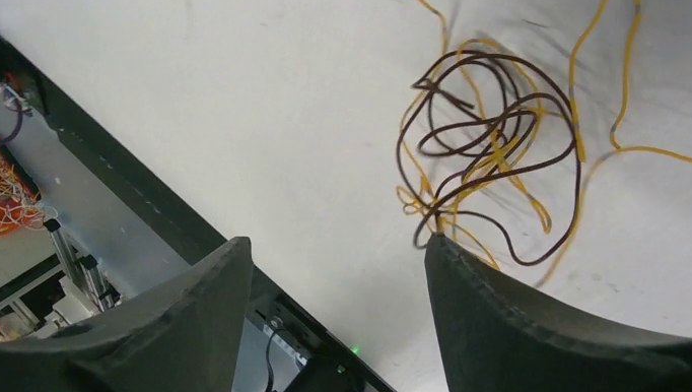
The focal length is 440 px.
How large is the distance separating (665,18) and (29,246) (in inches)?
124.43

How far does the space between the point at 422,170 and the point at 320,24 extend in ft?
0.331

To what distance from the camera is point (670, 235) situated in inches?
7.64

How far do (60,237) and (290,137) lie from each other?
2.927 feet

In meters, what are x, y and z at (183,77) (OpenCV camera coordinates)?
(-0.131, -0.095, 0.350)

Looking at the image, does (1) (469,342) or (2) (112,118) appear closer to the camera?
(1) (469,342)

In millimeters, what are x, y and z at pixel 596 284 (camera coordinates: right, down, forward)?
(131, 47, 230)

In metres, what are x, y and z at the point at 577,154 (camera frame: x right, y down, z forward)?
(0.105, -0.019, 0.199)

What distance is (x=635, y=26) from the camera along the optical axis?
16.1 cm

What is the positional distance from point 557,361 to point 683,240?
0.177 metres

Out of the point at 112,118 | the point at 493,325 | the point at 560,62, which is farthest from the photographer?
the point at 112,118

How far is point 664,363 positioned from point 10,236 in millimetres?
3233

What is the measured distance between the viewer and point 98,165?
57.4 centimetres

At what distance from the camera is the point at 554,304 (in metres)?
0.089

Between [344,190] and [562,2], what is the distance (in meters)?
0.178

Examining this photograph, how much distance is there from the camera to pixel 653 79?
0.547ft

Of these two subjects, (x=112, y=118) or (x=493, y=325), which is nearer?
(x=493, y=325)

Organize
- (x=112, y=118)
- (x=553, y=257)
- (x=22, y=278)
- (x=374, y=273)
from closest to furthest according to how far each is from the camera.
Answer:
(x=553, y=257) < (x=374, y=273) < (x=112, y=118) < (x=22, y=278)

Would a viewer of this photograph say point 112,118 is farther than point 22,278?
No

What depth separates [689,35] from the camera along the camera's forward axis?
0.154 m

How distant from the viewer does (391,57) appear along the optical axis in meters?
0.229

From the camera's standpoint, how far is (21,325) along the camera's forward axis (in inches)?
95.75

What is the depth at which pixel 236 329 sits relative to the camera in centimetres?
12.9
